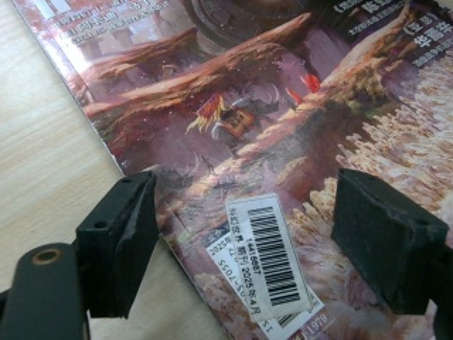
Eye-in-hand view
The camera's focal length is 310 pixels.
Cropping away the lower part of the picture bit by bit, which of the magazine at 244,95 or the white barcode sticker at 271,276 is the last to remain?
the magazine
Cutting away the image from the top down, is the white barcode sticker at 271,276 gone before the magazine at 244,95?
no
